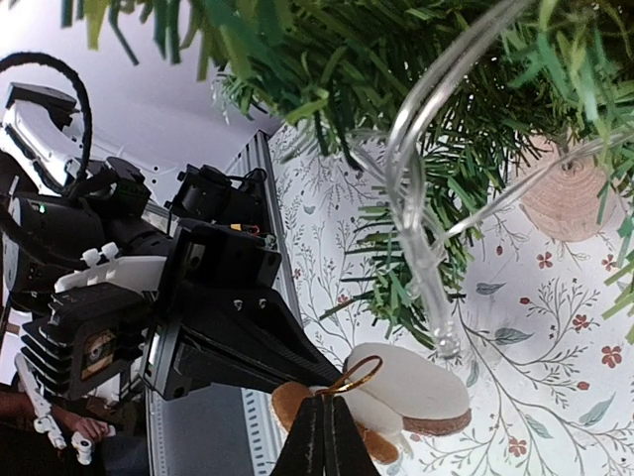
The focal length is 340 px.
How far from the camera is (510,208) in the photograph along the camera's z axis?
0.262 m

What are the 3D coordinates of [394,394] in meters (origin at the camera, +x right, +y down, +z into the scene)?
(0.035, 0.072, 0.141)

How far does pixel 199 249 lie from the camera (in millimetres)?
169

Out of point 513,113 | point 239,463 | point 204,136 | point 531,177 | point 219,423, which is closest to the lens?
point 513,113

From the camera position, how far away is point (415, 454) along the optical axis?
24.3 centimetres

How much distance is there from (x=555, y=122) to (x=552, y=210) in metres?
0.099

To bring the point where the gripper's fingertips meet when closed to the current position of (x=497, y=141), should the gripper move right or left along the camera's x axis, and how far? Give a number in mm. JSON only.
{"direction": "right", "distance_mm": 72}

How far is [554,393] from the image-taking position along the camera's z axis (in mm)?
186

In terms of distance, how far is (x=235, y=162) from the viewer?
722mm

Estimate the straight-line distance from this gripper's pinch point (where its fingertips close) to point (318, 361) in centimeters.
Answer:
6.5

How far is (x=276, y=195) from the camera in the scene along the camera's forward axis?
548 millimetres

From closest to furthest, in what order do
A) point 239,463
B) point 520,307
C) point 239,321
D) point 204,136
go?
point 239,321 → point 520,307 → point 239,463 → point 204,136

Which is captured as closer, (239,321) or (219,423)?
(239,321)

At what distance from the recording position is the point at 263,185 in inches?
22.79

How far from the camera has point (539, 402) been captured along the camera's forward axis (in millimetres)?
192

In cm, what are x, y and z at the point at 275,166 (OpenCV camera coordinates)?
(-7.5, -12.2, 58.2)

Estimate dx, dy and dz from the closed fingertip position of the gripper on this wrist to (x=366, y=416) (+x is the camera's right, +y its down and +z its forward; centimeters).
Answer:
(1.8, 2.2, 3.2)

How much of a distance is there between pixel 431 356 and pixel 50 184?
0.385 meters

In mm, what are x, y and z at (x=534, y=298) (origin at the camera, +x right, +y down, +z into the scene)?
(168, 49, 224)

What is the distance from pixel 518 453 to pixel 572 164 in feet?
0.703

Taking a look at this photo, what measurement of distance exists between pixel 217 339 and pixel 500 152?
0.491 feet

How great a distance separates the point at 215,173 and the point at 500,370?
0.430 meters

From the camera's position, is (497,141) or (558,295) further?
(558,295)

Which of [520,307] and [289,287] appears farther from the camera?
[289,287]

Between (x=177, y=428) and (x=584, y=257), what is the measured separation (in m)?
0.684

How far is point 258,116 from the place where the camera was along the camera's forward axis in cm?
66.2

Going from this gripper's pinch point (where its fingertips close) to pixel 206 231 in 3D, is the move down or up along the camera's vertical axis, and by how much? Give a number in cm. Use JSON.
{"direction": "up", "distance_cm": 5.5}
